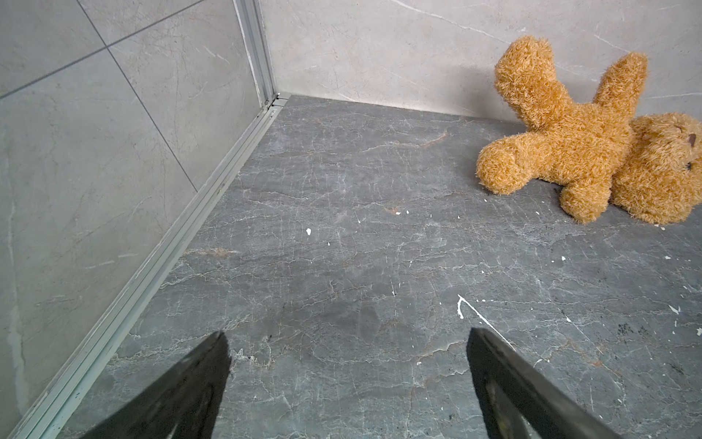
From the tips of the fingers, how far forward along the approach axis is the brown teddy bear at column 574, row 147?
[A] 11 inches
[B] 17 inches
[A]

